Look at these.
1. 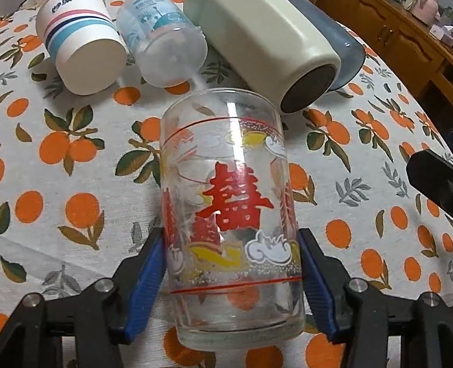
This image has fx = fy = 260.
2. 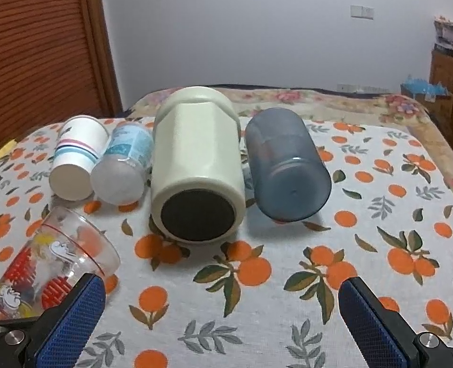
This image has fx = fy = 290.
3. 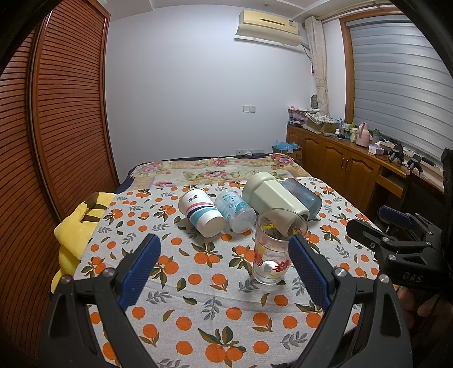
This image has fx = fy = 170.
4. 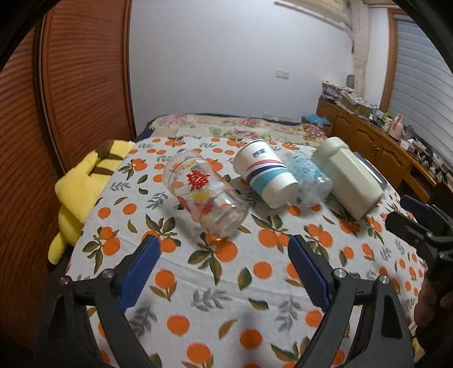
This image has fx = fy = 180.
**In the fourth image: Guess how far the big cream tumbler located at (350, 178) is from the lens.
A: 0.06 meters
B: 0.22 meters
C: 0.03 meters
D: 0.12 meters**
B: 0.22 meters

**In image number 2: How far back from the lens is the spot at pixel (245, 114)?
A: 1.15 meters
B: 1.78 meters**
A: 1.15 meters

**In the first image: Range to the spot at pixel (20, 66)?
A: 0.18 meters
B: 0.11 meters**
A: 0.18 meters

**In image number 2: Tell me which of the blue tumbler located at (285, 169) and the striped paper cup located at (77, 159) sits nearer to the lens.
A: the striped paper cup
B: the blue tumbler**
B: the blue tumbler

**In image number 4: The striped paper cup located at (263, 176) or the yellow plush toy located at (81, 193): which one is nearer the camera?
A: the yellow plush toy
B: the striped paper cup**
B: the striped paper cup

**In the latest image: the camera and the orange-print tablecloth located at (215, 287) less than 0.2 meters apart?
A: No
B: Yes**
B: Yes

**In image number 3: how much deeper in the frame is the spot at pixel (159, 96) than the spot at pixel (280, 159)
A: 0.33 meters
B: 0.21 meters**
A: 0.33 meters

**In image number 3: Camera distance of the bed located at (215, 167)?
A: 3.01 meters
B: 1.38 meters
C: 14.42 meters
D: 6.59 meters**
B: 1.38 meters

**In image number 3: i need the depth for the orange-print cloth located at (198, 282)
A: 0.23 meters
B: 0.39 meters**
A: 0.23 meters

